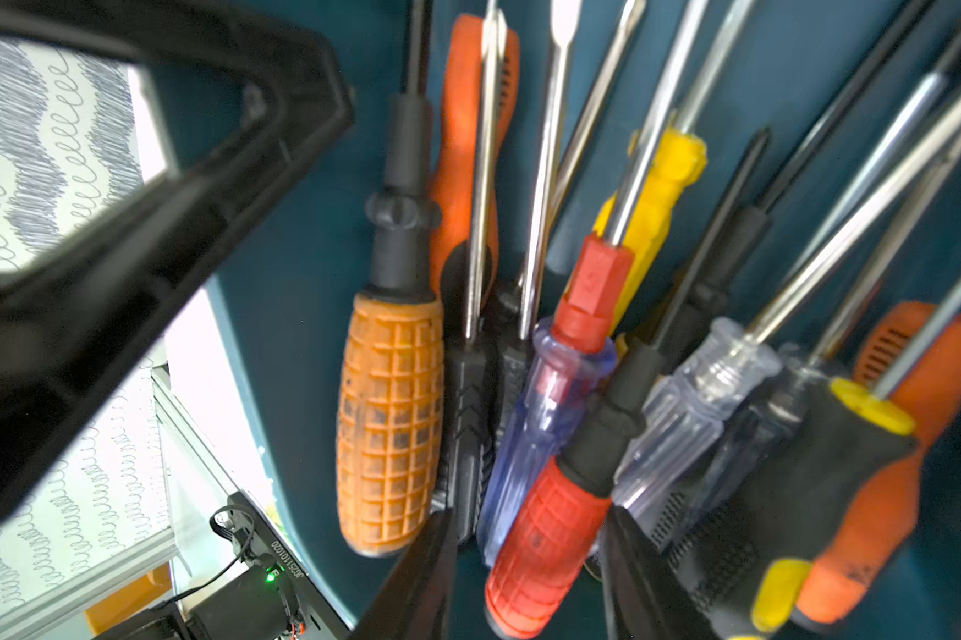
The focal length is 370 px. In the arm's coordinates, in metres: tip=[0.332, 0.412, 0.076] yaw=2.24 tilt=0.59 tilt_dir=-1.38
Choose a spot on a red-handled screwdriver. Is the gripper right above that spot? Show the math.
Red-handled screwdriver: at (549, 545)
Where the gripper would land: (525, 531)
Error right in the image ≈ 0.008 m
Error up in the image ≈ 0.002 m
Image right, in the arm's axes = (cos(yaw), sin(yaw)) = (cos(2.24), sin(2.24)) = (-0.620, 0.784)
Image up, in the arm's axes = (-sin(yaw), cos(yaw)) = (-0.784, -0.620)
Move = error right × image right + error up × image up = 0.008 × (-0.620, 0.784) + 0.002 × (-0.784, -0.620) = (-0.007, 0.005) m
Target = tip + move = (0.332, 0.412) + (-0.007, 0.005) = (0.325, 0.417) m
Distance to move = √((-0.007)² + 0.005²) = 0.009 m
Lined up (within 0.02 m)? 0.009 < 0.02, so yes
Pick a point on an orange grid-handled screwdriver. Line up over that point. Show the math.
Orange grid-handled screwdriver: at (393, 424)
Where the gripper would land: (525, 531)
Error right in the image ≈ -0.029 m
Error up in the image ≈ 0.027 m
Image right, in the arm's axes = (cos(yaw), sin(yaw)) = (cos(2.24), sin(2.24)) = (-0.620, 0.784)
Image up, in the arm's axes = (-sin(yaw), cos(yaw)) = (-0.784, -0.620)
Move = error right × image right + error up × image up = -0.029 × (-0.620, 0.784) + 0.027 × (-0.784, -0.620) = (-0.003, -0.039) m
Target = tip + move = (0.332, 0.412) + (-0.003, -0.039) = (0.329, 0.373) m
Distance to move = √((-0.003)² + (-0.039)²) = 0.039 m
Already lined up (within 0.02 m)? 0.039 ≥ 0.02, so no
